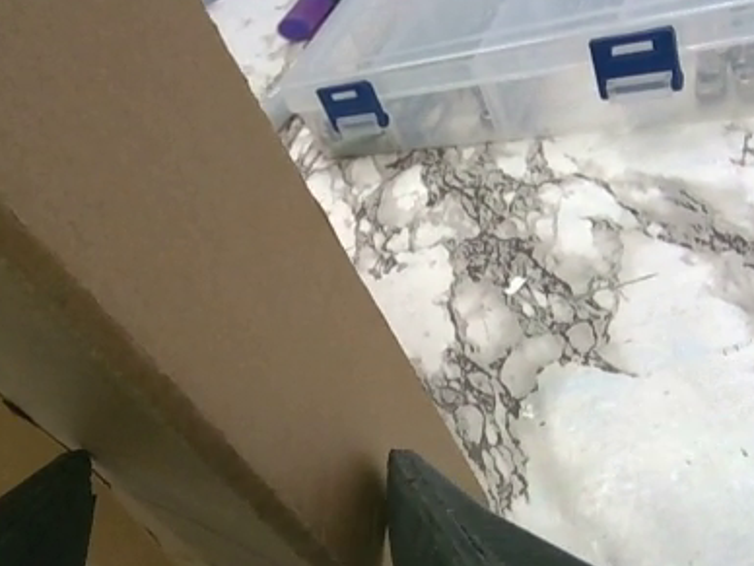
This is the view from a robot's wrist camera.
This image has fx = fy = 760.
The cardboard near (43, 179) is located 8 cm from the end effector's fingertips.
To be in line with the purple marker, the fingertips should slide 3 cm right.
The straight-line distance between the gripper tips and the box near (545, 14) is 23 cm.
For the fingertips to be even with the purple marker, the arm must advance 40 cm.
